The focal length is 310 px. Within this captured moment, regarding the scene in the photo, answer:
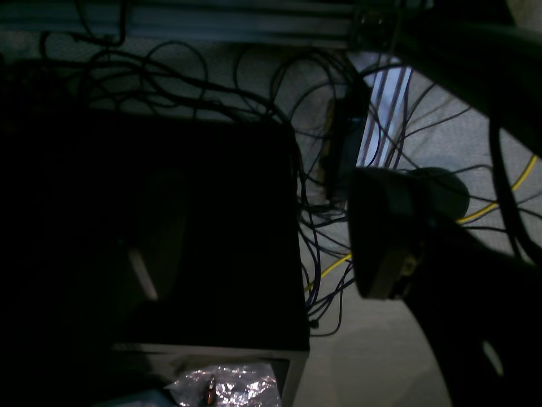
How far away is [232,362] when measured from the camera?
265 millimetres

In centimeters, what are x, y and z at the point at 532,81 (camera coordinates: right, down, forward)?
(20.8, -9.7, 23.9)

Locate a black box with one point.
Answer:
(162, 226)

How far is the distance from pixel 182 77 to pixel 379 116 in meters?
0.417

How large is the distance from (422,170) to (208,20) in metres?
0.549

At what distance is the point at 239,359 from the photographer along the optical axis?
263 millimetres

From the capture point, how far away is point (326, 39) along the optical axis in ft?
1.766

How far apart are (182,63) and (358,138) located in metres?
0.396

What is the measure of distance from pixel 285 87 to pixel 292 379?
0.540 meters

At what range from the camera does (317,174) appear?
707 millimetres

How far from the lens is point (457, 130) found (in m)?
0.668

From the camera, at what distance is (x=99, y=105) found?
2.223 feet

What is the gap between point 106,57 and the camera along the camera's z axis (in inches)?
24.80

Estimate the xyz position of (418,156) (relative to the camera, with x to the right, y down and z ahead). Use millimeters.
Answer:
(339, -108, 700)

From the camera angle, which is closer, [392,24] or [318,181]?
[392,24]

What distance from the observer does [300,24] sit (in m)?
0.530

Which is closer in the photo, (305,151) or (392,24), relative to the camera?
(392,24)
